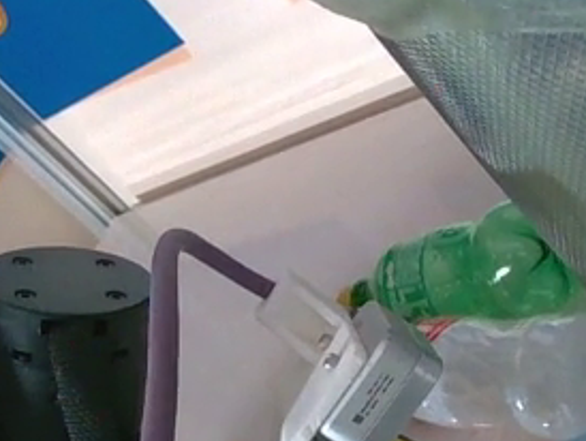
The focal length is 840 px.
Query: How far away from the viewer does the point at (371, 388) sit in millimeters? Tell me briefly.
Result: The depth of the point at (371, 388) is 259 mm.
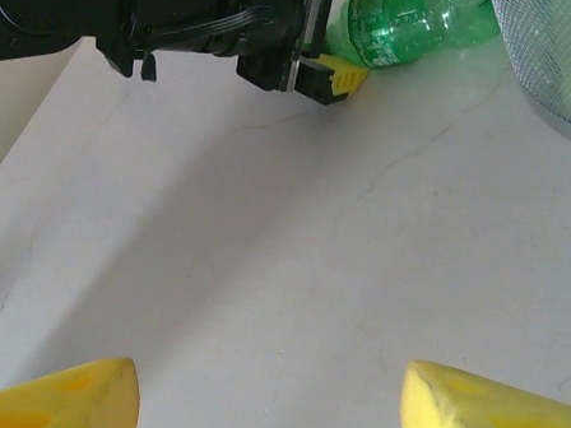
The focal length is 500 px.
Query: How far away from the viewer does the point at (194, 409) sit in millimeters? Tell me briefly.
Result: The depth of the point at (194, 409) is 312 mm.
